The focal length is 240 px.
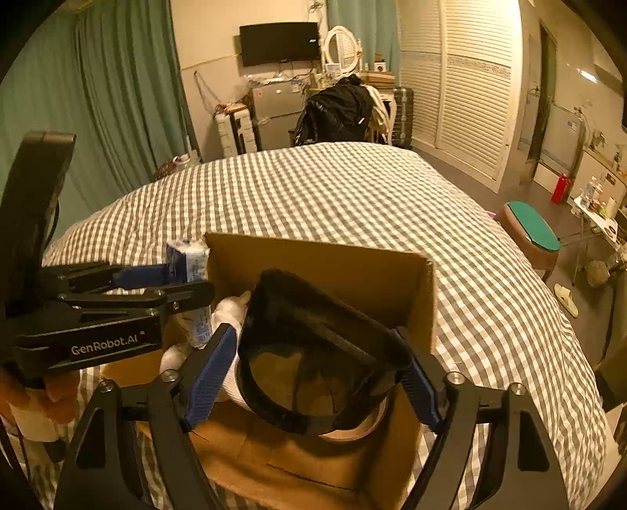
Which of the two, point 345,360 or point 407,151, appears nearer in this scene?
point 345,360

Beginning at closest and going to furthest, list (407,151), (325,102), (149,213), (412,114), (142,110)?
(149,213) → (407,151) → (325,102) → (142,110) → (412,114)

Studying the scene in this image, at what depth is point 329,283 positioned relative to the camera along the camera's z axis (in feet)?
0.732

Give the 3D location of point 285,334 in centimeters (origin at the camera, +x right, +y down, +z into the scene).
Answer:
(-1.1, 2.8, 9.4)

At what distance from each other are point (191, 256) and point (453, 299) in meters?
0.283

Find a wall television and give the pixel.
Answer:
(280, 37)

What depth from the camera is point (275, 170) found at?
539 millimetres

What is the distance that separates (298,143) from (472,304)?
130.3 cm

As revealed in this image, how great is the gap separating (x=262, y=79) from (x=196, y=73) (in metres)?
0.618

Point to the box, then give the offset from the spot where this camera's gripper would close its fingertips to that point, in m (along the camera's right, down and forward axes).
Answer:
(321, 258), offset (0.006, -0.041, 0.079)

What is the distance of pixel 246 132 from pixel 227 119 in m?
0.198

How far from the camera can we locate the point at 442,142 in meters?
2.042

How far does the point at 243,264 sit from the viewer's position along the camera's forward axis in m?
0.242

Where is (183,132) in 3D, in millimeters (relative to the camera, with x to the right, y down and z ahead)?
(-1249, -1252, 1830)

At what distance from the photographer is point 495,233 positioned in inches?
13.94

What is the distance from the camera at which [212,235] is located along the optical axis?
23.2 centimetres

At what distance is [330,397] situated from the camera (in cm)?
9.2

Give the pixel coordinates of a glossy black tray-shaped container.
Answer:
[313,353]

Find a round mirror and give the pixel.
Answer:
(343, 42)

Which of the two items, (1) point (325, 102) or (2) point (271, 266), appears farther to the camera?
(1) point (325, 102)

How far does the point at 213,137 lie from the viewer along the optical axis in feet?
6.324
